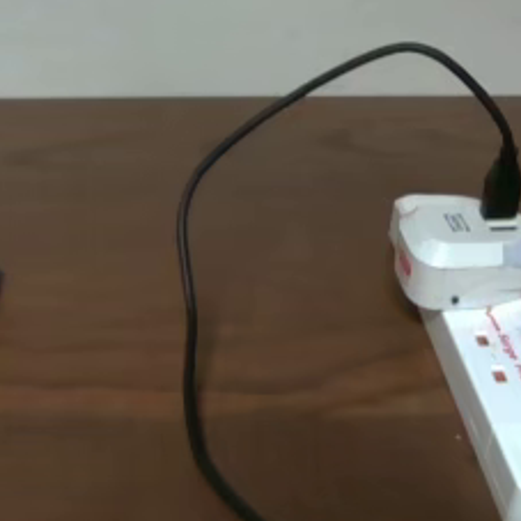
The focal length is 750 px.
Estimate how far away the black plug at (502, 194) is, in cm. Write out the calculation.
Physical size ≈ 3.3 cm
Endpoints: (502, 150), (502, 219)
Size in the image = 219 - 150 = 69 px
Distance = focal length × physical size / size in the image = 750 × 3.3 / 69 = 35.9 cm
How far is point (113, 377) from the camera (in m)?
0.338
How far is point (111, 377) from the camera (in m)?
0.337
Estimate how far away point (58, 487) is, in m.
0.286
